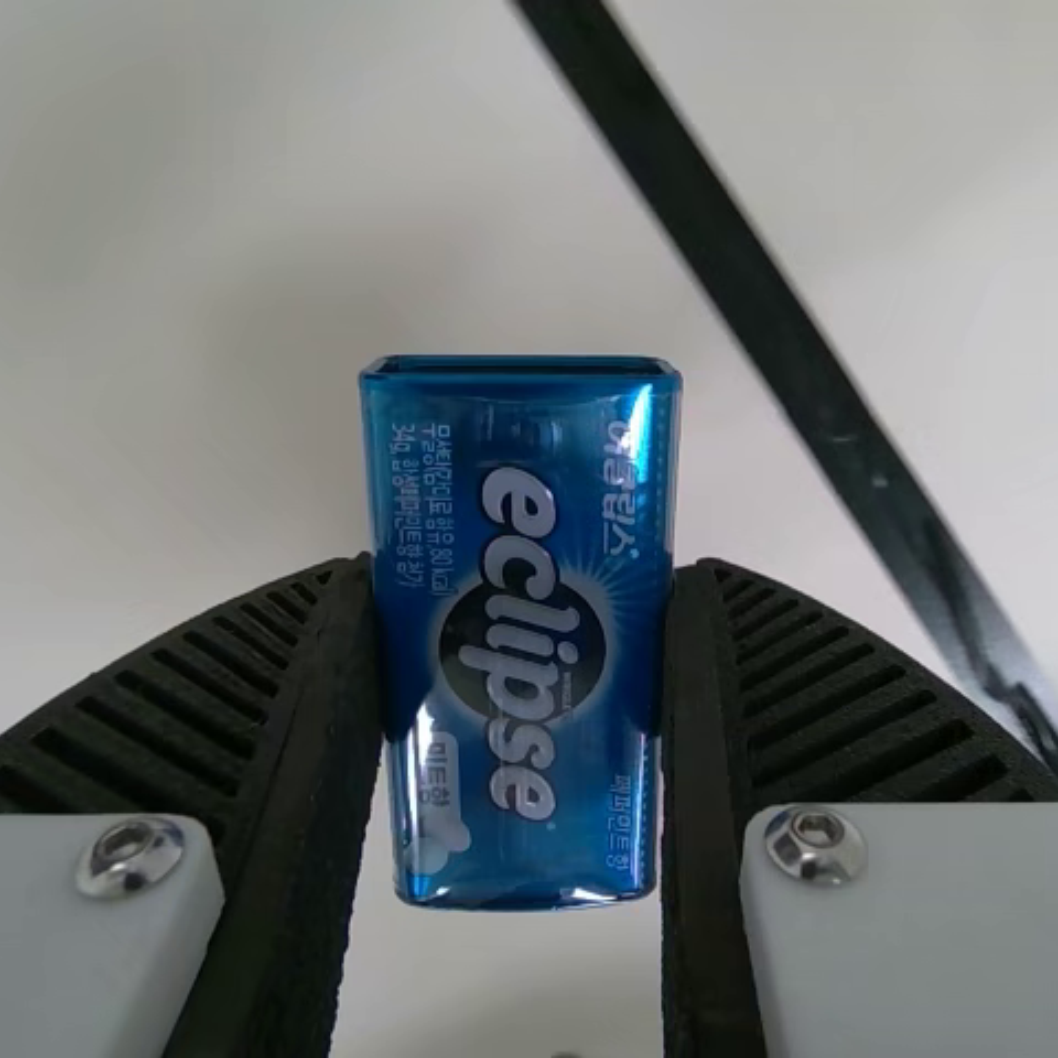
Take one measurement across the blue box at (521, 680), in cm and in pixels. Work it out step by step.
Physical size ≈ 7.3 cm
Endpoints: (521, 358), (521, 909)
Apparent size = 909 − 358 = 551 px
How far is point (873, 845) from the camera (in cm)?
6.3
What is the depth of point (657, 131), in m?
0.206
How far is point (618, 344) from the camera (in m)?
0.212
